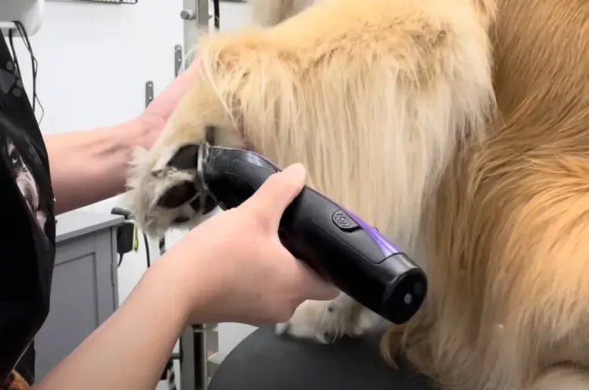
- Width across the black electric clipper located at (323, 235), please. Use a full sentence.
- To fit around the black electric clipper located at (323, 235), the fingers should spread 4.1 centimeters.
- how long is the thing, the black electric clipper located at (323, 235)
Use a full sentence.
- The real-world length of the black electric clipper located at (323, 235) comes to approximately 17.0 centimeters.
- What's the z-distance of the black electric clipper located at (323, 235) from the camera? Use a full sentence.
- The camera sees the black electric clipper located at (323, 235) at a depth of 65.5 centimeters.
